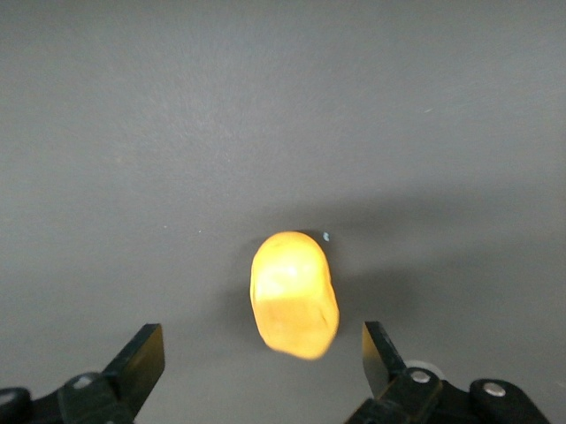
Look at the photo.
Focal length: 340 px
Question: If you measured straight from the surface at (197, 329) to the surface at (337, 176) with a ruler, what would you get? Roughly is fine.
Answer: 16 centimetres

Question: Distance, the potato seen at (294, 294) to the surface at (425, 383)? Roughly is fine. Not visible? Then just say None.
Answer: 12 centimetres

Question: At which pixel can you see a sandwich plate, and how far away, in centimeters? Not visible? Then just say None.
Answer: None

